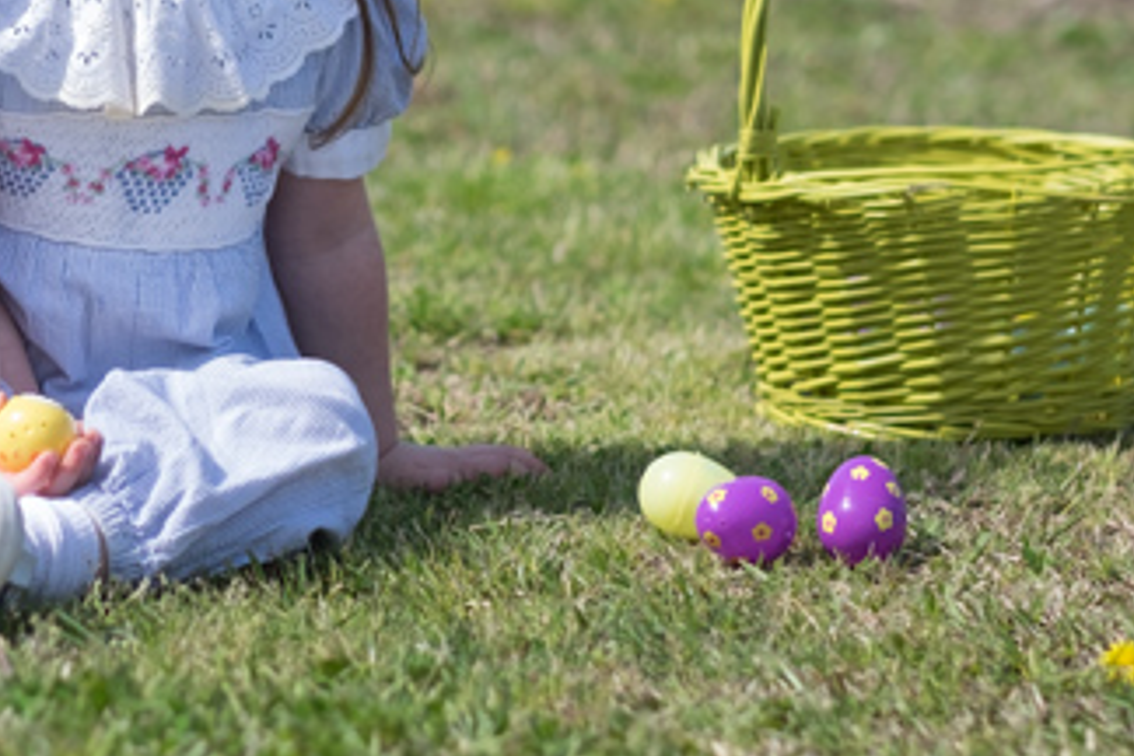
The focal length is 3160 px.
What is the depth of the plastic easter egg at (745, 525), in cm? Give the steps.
Endpoints: (694, 519), (797, 519)
True span ~ 11.4 cm
Apparent span = 797 - 694 = 103 px
Distance from the camera = focal length * true span / apparent span = 3160 * 11.4 / 103 = 349.7 cm
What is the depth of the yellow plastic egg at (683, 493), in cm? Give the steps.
Endpoints: (704, 454), (655, 529)
True span ~ 10.3 cm
Apparent span = sqrt((704 - 655)**2 + (529 - 454)**2) = 90 px
Distance from the camera = focal length * true span / apparent span = 3160 * 10.3 / 90 = 361.6 cm
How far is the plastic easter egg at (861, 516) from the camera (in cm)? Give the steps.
Endpoints: (857, 455), (857, 564)
True span ~ 12.1 cm
Apparent span = 564 - 455 = 109 px
Distance from the camera = focal length * true span / apparent span = 3160 * 12.1 / 109 = 350.8 cm
